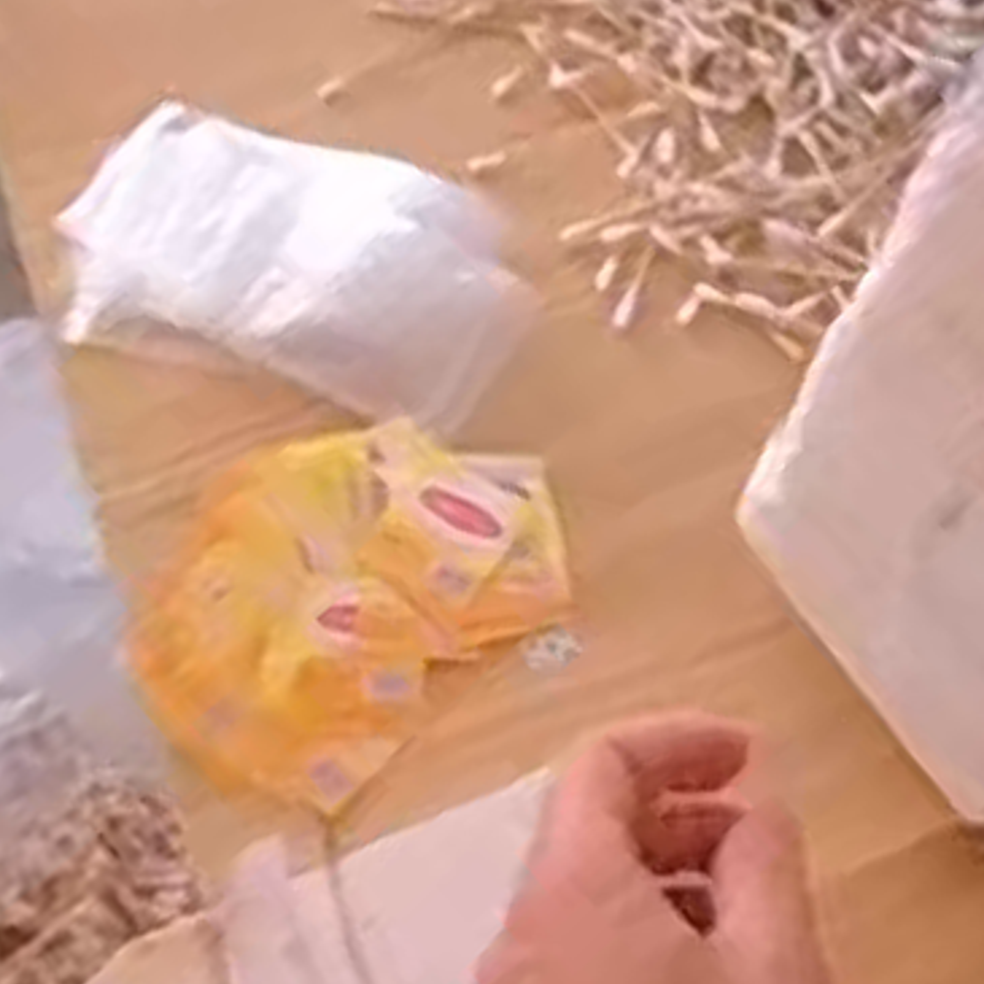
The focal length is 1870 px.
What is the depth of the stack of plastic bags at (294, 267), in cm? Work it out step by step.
Endpoints: (64, 209), (528, 322)
Physical span ≈ 15.8 cm
Span in the image = sqrt((528 - 64)^2 + (322 - 209)^2) = 478 px
Distance from the camera = focal length * physical span / span in the image = 1870 * 15.8 / 478 = 61.8 cm
